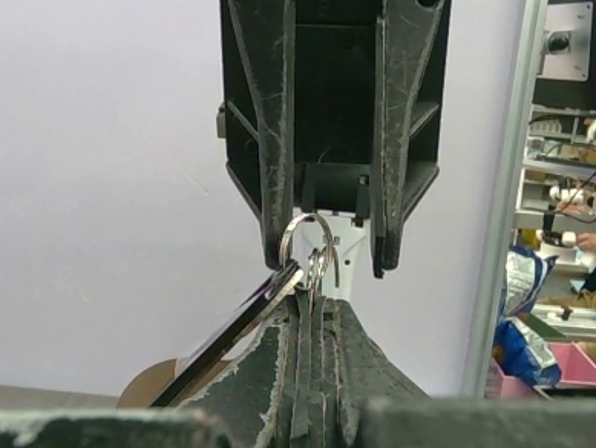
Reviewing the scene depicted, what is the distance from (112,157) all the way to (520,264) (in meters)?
0.631

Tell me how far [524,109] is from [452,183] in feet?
0.461

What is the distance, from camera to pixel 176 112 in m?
0.845

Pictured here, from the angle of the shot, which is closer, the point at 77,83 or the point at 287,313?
the point at 287,313

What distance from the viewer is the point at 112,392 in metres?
0.918

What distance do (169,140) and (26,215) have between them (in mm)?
235

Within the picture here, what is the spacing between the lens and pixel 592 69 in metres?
0.896

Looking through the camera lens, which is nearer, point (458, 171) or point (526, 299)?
point (458, 171)

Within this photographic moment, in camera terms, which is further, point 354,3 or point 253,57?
point 354,3

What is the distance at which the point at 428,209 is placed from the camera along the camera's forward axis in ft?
2.841

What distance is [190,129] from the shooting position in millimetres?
849

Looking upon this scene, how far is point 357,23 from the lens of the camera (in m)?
0.203

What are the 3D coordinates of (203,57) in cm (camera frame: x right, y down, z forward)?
(-12.8, -22.6, 83.0)

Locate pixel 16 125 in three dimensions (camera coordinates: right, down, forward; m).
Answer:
(-0.391, -0.137, 0.854)

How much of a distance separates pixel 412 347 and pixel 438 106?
745mm

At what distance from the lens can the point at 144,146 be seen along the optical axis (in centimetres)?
85.5

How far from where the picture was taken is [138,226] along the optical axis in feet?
2.876

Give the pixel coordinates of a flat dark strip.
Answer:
(219,341)
